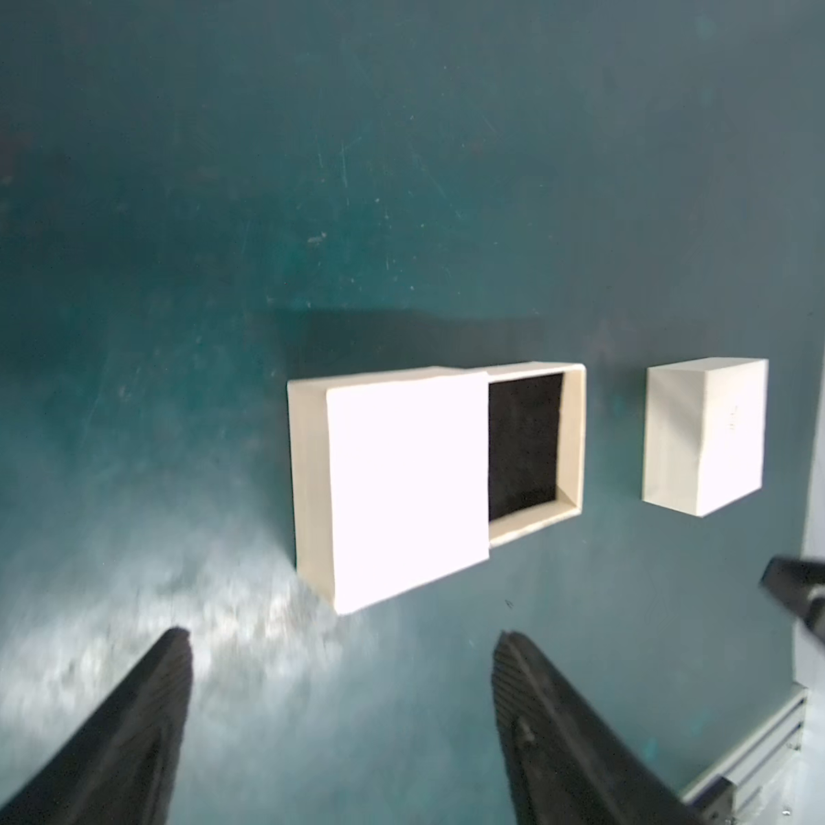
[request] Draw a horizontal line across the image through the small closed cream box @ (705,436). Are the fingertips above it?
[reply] No
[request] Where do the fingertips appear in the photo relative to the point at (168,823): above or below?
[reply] Above
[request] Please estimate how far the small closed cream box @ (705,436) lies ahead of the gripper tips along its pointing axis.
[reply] 191 mm
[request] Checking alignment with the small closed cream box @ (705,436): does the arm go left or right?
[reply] Right
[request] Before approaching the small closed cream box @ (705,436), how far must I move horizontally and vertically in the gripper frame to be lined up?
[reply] Right: 231 mm, then down: 65 mm
